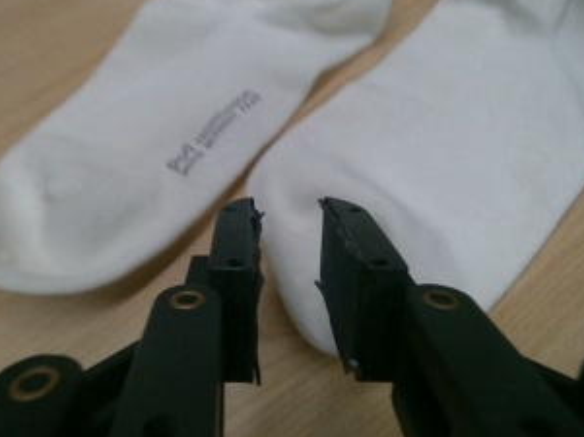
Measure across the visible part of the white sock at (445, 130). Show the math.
Real size ≈ 8.3 cm
Edge pixels: (384, 62), (543, 239)
Size in the image = sqrt((543 - 384)^2 + (239 - 62)^2) = 238 px
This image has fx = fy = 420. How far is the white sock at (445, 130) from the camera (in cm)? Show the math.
Distance from the camera = focal length * real size / size in the image = 420 * 8.3 / 238 = 14.6 cm
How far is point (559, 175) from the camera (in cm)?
13.4
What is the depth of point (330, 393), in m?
0.113
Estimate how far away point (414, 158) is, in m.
0.130
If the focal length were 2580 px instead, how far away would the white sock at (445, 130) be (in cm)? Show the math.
Distance from the camera = focal length * real size / size in the image = 2580 * 8.3 / 238 = 90.0 cm
